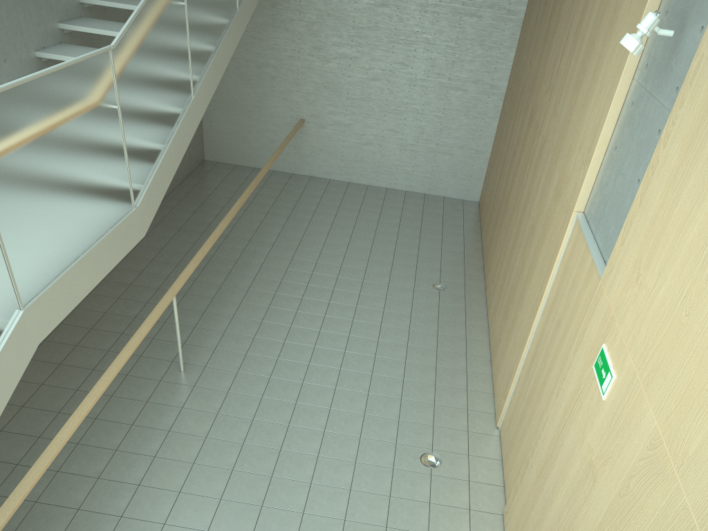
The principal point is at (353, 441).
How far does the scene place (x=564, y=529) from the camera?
3262 millimetres

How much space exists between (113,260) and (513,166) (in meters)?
4.99

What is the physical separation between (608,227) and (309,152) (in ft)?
24.2

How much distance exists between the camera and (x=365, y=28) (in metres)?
8.46

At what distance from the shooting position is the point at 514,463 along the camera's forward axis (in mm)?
4742

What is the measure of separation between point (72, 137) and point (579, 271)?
3.23 metres

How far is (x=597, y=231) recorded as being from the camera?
12.3ft

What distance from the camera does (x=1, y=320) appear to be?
308cm

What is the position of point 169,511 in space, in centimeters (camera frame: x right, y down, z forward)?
(-138, 52, 438)

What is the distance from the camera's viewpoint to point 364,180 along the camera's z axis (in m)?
9.87

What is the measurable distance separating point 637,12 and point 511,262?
2687mm

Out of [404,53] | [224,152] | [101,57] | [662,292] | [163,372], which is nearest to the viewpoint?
[662,292]

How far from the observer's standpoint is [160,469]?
468 cm

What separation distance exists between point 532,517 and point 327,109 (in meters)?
7.97

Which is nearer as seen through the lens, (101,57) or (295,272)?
(101,57)

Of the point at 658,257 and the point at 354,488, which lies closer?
the point at 658,257

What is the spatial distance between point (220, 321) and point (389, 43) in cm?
537

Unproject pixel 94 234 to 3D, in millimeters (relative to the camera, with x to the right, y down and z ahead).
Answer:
(-1706, -1362, 3859)

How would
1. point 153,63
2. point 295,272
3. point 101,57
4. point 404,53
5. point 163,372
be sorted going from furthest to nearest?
point 404,53 → point 295,272 → point 163,372 → point 153,63 → point 101,57

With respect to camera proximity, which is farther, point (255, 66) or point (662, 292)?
point (255, 66)

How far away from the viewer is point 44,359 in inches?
219

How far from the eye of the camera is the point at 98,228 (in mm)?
3899

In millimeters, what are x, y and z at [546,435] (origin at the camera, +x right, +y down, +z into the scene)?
(1274, -36, 3886)
